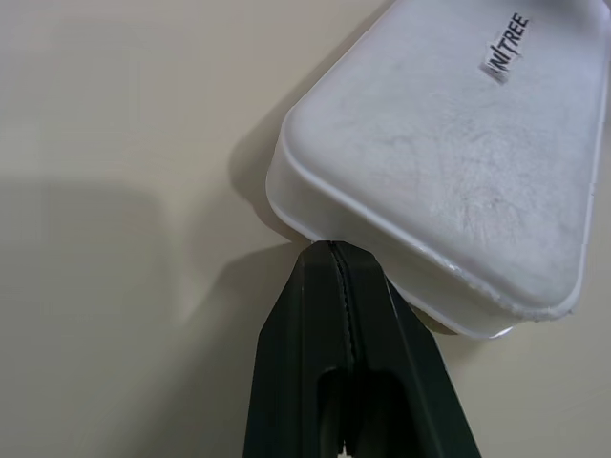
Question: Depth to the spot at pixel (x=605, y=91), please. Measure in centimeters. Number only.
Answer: 13.2

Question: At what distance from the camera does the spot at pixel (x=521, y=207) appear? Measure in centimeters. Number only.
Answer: 9.0

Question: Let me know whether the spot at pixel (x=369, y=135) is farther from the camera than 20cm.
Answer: nope

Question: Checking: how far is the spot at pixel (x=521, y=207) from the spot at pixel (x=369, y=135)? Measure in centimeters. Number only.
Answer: 4.1

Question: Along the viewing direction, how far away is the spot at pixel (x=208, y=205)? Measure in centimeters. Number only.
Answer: 10.4

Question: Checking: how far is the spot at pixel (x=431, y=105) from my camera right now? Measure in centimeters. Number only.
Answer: 10.1

